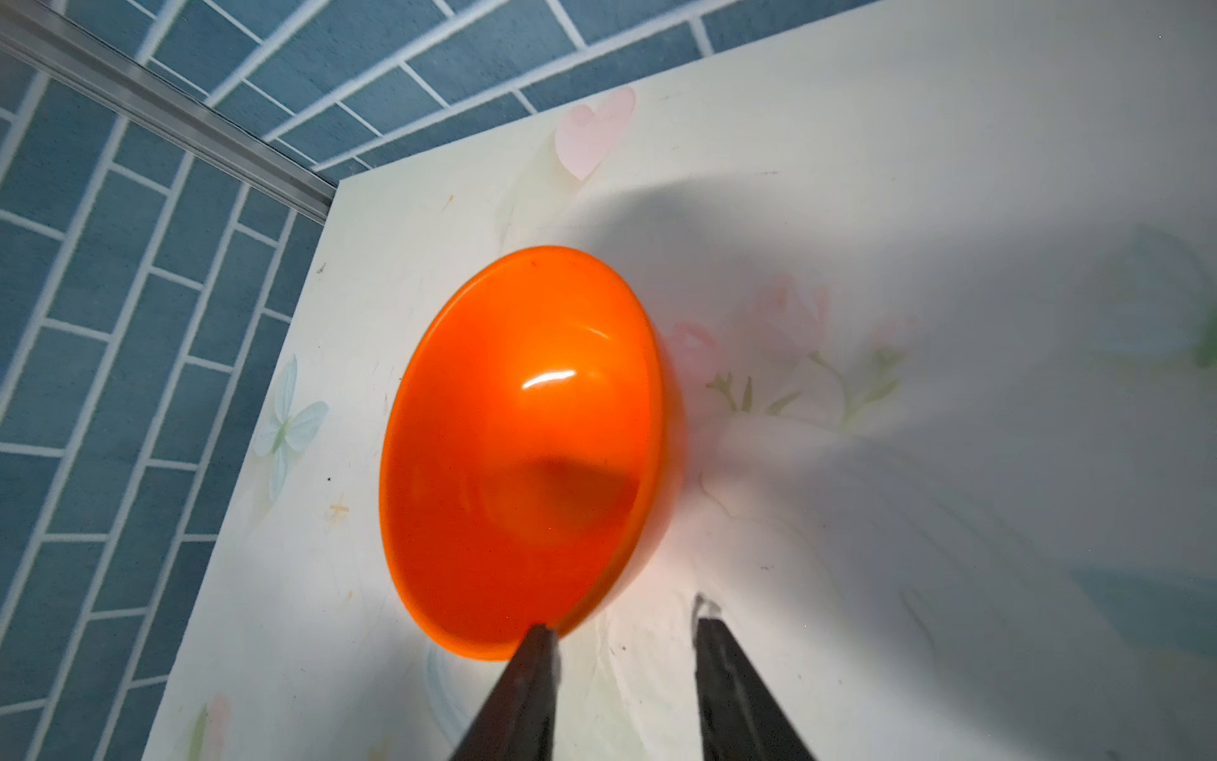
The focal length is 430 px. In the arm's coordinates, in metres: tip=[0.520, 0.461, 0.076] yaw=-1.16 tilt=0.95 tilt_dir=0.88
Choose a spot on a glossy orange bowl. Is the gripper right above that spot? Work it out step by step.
Glossy orange bowl: pixel (534, 458)
Spot straight below the gripper: (703, 614)
Gap right in the image ~ -0.057 m
Gap up in the image ~ 0.050 m
Image right, in the arm's axes = (cos(yaw), sin(yaw)) = (cos(-1.16), sin(-1.16)) = (0.399, -0.917)
Image up, in the arm's axes = (-sin(yaw), cos(yaw)) = (0.917, 0.399)
Move = gap right * image right + gap up * image up = -0.057 * (0.399, -0.917) + 0.050 * (0.917, 0.399) = (0.023, 0.072) m
Goal = tip + move = (0.520, 0.461) + (0.023, 0.072) = (0.543, 0.533) m
Length of the move = sqrt(0.023**2 + 0.072**2) = 0.076 m
Lined up (within 0.02 m)? 0.076 >= 0.02, so no
